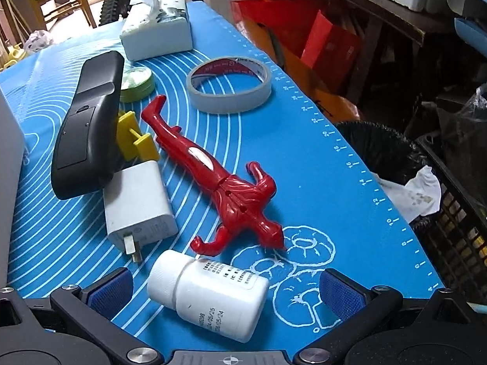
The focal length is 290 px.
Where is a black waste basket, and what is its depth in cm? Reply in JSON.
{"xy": [427, 187], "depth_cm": 42.9}
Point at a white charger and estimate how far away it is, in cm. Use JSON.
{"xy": [138, 209], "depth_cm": 18.2}
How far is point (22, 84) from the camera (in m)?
0.377
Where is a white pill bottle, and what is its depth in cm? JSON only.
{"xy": [209, 294], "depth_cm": 13.8}
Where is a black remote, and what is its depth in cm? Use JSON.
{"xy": [89, 122], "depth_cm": 18.9}
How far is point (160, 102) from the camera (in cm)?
21.7
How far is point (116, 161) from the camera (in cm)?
19.4
